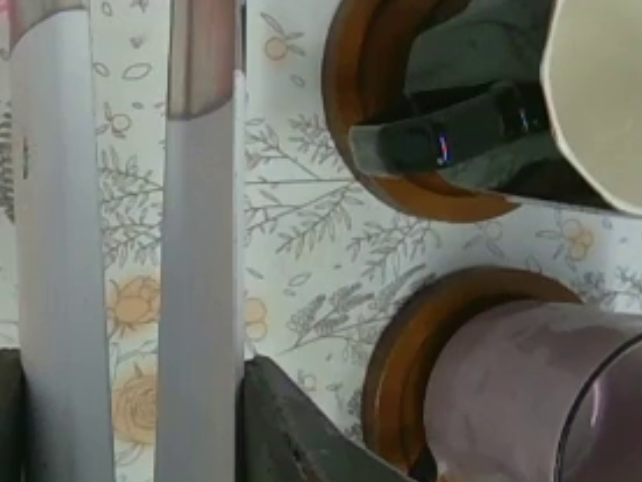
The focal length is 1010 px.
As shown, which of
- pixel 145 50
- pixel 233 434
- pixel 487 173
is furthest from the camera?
pixel 145 50

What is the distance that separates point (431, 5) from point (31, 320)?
0.29 meters

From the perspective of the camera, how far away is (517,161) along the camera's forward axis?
0.30 metres

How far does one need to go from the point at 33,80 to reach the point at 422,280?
0.29m

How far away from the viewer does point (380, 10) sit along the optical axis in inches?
15.01

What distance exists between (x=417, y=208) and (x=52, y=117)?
0.27m

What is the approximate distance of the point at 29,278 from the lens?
12.9cm

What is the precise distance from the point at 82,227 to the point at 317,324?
0.862 ft

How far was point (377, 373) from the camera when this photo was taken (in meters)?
0.39

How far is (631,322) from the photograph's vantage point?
0.35 meters

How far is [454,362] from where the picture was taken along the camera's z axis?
38.8 cm

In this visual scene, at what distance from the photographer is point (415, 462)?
1.305 feet

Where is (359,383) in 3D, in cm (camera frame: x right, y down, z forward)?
(1.3, 5.5, 39.9)

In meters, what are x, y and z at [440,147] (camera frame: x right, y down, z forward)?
(0.031, -0.025, 0.282)

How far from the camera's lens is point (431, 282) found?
1.341 feet

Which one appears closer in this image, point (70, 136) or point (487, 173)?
point (70, 136)

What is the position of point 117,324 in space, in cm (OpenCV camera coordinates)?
(-7.4, 3.0, 35.5)

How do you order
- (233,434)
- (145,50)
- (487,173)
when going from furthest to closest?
(145,50) → (487,173) → (233,434)

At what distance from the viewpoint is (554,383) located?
0.34 m

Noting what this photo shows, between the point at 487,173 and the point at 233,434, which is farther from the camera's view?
the point at 487,173

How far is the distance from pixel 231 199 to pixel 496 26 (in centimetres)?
18.6

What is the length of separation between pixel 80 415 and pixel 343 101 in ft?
0.87
